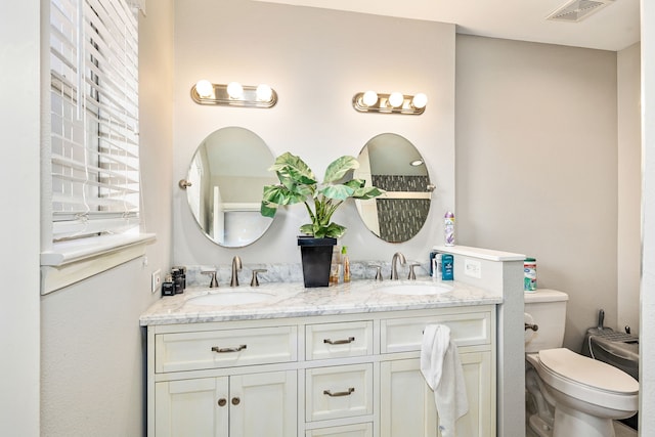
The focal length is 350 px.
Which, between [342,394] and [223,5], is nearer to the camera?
[342,394]

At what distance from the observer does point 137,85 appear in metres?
1.37

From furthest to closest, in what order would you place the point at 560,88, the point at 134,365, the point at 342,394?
the point at 560,88, the point at 342,394, the point at 134,365

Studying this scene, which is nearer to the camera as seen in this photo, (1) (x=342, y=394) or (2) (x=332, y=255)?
(1) (x=342, y=394)

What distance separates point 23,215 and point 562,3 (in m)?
2.85

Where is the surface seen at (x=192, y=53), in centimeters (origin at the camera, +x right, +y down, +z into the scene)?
(-80, -97, 205)

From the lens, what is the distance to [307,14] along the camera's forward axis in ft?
7.16

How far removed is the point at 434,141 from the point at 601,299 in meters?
1.85

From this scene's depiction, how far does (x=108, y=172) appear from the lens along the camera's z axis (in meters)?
1.04

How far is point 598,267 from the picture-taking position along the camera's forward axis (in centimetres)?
272

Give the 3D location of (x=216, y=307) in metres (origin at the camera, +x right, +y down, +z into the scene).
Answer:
(-0.50, 0.40, 1.57)

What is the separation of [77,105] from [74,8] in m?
0.26

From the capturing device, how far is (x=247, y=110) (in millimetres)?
2121

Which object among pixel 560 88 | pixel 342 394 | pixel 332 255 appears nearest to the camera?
pixel 342 394

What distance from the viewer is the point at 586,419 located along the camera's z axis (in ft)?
5.98

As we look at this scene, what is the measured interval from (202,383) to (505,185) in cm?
235

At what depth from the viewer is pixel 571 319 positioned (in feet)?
8.75

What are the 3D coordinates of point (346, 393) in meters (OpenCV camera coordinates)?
(0.09, 0.80, 1.59)

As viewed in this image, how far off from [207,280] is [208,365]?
0.66 metres

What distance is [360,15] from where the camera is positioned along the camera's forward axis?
226 centimetres

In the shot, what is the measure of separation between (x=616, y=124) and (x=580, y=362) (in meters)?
1.95

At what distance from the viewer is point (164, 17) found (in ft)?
5.98

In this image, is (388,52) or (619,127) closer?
(388,52)
